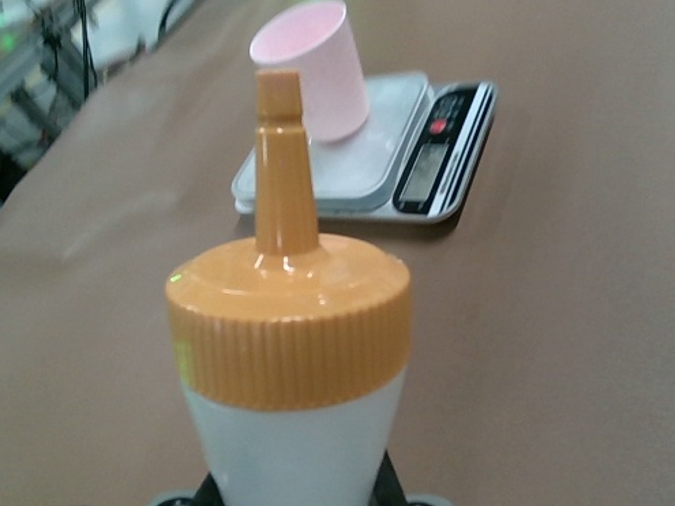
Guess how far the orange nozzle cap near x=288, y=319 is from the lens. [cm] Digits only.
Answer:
8.9
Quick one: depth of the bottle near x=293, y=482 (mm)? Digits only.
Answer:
105
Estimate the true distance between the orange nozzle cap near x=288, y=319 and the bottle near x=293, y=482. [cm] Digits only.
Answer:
3.8
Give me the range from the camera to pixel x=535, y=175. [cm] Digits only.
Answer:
37.5
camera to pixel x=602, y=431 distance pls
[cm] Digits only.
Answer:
25.4
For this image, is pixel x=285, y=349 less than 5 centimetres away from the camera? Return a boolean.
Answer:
false
